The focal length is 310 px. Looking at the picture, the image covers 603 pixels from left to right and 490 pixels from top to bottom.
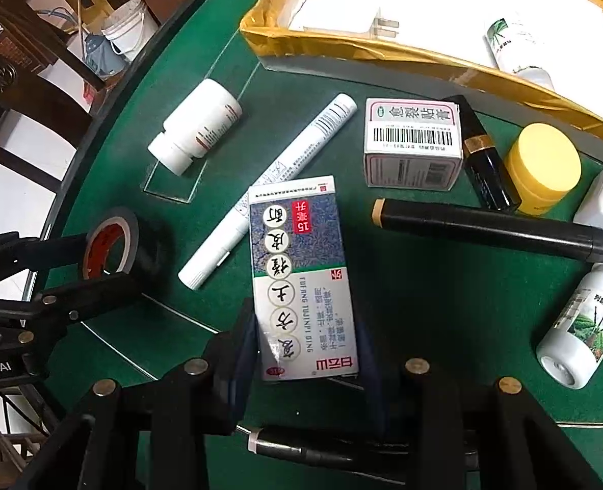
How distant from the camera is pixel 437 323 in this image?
0.138 m

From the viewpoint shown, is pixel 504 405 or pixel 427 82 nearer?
pixel 504 405

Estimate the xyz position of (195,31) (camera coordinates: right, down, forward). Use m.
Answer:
(-0.111, -0.217, 0.253)

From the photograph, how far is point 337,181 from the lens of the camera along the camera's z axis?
170 millimetres

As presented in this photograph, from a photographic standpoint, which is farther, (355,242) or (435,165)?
(355,242)

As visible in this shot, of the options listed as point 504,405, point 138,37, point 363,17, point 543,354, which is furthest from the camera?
point 138,37

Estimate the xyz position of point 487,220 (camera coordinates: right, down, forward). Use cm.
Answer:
(8.4, -1.0, 12.3)

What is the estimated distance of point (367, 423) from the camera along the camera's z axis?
0.436 ft

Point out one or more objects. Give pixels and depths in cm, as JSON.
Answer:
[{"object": "plug", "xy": [380, 26], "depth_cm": 17.9}, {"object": "tape roll", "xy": [140, 248], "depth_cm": 15.1}, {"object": "yellow-rimmed white tray", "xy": [411, 57], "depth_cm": 13.1}, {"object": "green-labelled bottle", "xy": [513, 44], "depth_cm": 12.7}]

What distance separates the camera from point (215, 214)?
0.184 m

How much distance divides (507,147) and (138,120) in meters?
0.283

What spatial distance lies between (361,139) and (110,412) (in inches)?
6.89

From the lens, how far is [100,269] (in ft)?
0.558

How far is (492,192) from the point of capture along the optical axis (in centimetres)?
13.3

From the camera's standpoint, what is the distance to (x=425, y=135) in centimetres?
12.6

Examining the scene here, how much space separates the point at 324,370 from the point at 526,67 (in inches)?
7.53

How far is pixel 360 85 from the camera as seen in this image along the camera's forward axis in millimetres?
182

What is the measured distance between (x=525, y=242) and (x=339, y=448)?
0.126m
